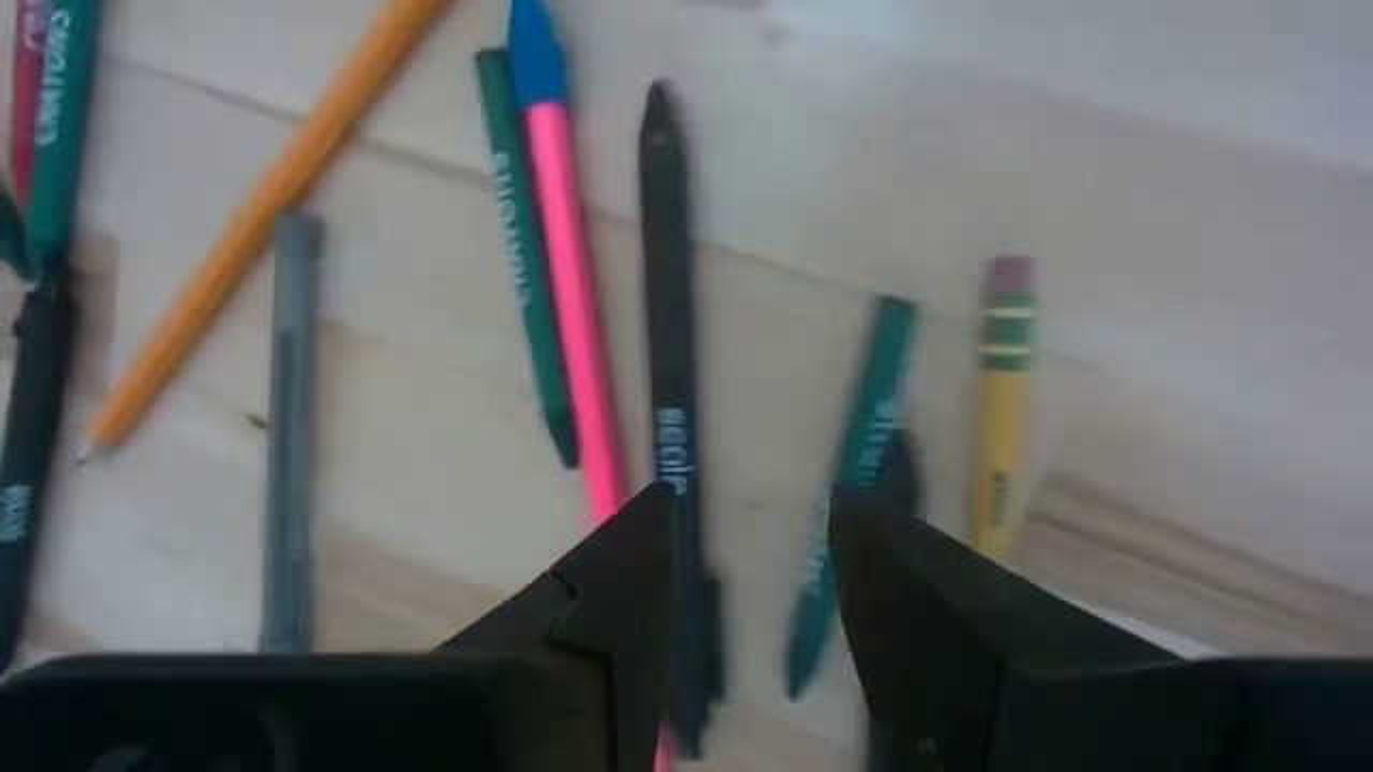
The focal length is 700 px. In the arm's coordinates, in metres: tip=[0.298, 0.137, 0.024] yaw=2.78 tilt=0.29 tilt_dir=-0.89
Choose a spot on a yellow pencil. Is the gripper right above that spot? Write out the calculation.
Yellow pencil: pixel (998, 408)
Spot straight below the gripper: (786, 440)
Offset right in the image ~ 0.040 m
Offset up in the image ~ 0.010 m
Image right, in the arm's axes = (cos(yaw), sin(yaw)) = (cos(2.78), sin(2.78)) = (-0.935, 0.354)
Image up, in the arm's axes = (-sin(yaw), cos(yaw)) = (-0.354, -0.935)
Move = offset right * image right + offset up * image up = 0.040 * (-0.935, 0.354) + 0.010 * (-0.354, -0.935) = (-0.041, 0.005) m
New position = tip + move = (0.298, 0.137) + (-0.041, 0.005) = (0.257, 0.142) m
Length of the move = sqrt((-0.041)**2 + 0.005**2) = 0.041 m
Lined up (within 0.02 m)? 0.041 >= 0.02, so no
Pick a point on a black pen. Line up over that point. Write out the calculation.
Black pen: pixel (670, 408)
Spot straight below the gripper: (786, 440)
Offset right in the image ~ -0.023 m
Offset up in the image ~ 0.007 m
Image right, in the arm's axes = (cos(yaw), sin(yaw)) = (cos(2.78), sin(2.78)) = (-0.935, 0.354)
Image up, in the arm's axes = (-sin(yaw), cos(yaw)) = (-0.354, -0.935)
Move = offset right * image right + offset up * image up = -0.023 * (-0.935, 0.354) + 0.007 * (-0.354, -0.935) = (0.019, -0.015) m
New position = tip + move = (0.298, 0.137) + (0.019, -0.015) = (0.317, 0.122) m
Length of the move = sqrt(0.019**2 + (-0.015)**2) = 0.024 m
Lined up to begin with (within 0.02 m)? 0.024 >= 0.02, so no
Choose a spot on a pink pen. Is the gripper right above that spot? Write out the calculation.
Pink pen: pixel (563, 279)
Spot straight below the gripper: (786, 440)
Offset right in the image ~ -0.047 m
Offset up in the image ~ 0.033 m
Image right, in the arm's axes = (cos(yaw), sin(yaw)) = (cos(2.78), sin(2.78)) = (-0.935, 0.354)
Image up, in the arm's axes = (-sin(yaw), cos(yaw)) = (-0.354, -0.935)
Move = offset right * image right + offset up * image up = -0.047 * (-0.935, 0.354) + 0.033 * (-0.354, -0.935) = (0.032, -0.047) m
New position = tip + move = (0.298, 0.137) + (0.032, -0.047) = (0.330, 0.090) m
Length of the move = sqrt(0.032**2 + (-0.047)**2) = 0.057 m
Lined up (within 0.02 m)? 0.057 >= 0.02, so no
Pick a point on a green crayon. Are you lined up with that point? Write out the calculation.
Green crayon: pixel (522, 256)
Spot straight below the gripper: (786, 440)
Offset right in the image ~ -0.056 m
Offset up in the image ~ 0.038 m
Image right, in the arm's axes = (cos(yaw), sin(yaw)) = (cos(2.78), sin(2.78)) = (-0.935, 0.354)
Image up, in the arm's axes = (-sin(yaw), cos(yaw)) = (-0.354, -0.935)
Move = offset right * image right + offset up * image up = -0.056 * (-0.935, 0.354) + 0.038 * (-0.354, -0.935) = (0.039, -0.055) m
New position = tip + move = (0.298, 0.137) + (0.039, -0.055) = (0.337, 0.082) m
Length of the move = sqrt(0.039**2 + (-0.055)**2) = 0.067 m
Lined up (within 0.02 m)? 0.067 >= 0.02, so no
